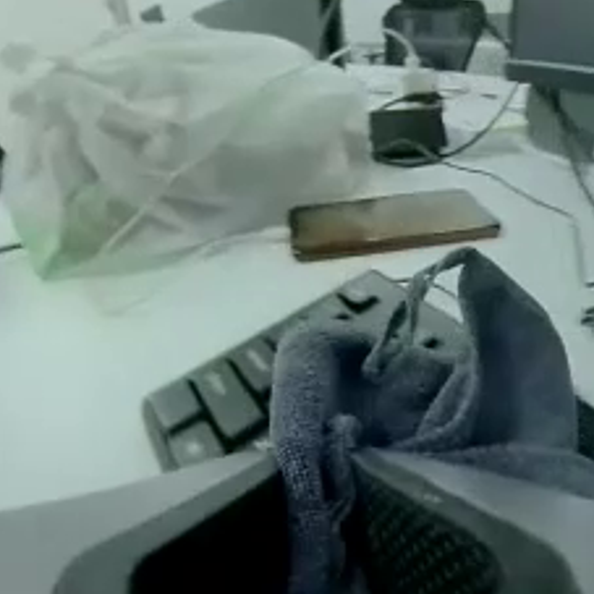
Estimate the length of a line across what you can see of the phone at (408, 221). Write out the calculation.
True span ~ 14.8 cm
Edge pixels: (292, 235), (485, 212)
Span in pixels = sqrt((485 - 292)**2 + (235 - 212)**2) = 194 px
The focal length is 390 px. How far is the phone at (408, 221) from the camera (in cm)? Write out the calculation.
Distance from the camera = focal length * true span / span in pixels = 390 * 14.8 / 194 = 29.8 cm
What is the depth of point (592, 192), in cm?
31.6
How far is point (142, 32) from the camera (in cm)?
28.7
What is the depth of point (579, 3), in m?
0.20
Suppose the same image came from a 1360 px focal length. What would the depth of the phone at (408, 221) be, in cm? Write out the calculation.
Distance from the camera = focal length * true span / span in pixels = 1360 * 14.8 / 194 = 103.8 cm
